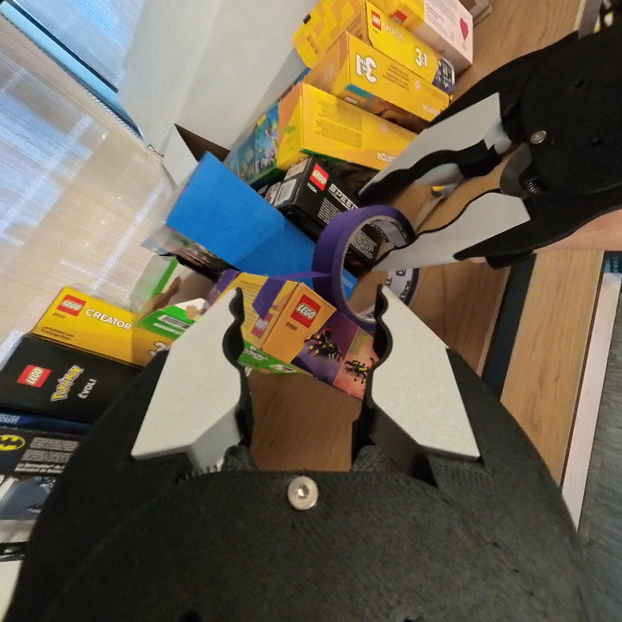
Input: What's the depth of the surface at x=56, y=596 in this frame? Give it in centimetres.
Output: 4.2
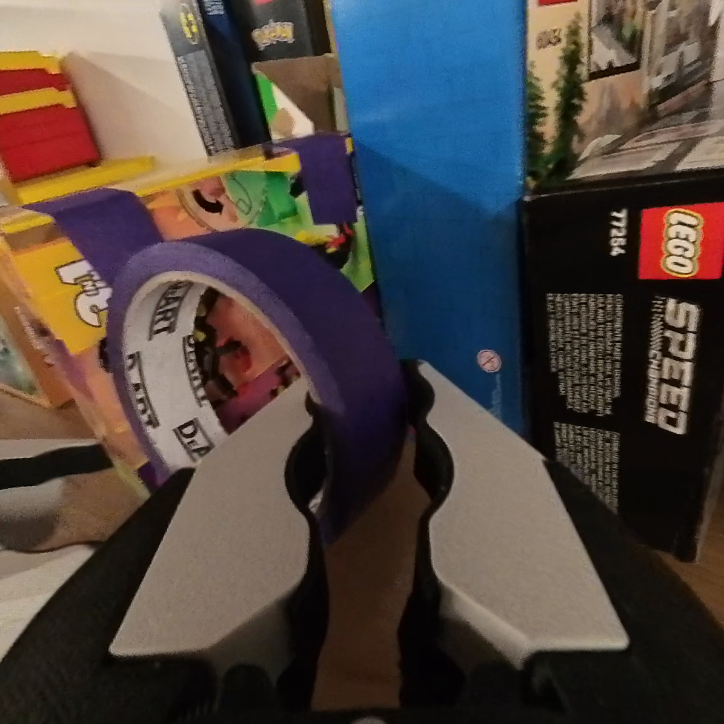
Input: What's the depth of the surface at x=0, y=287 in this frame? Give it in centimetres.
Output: 34.6
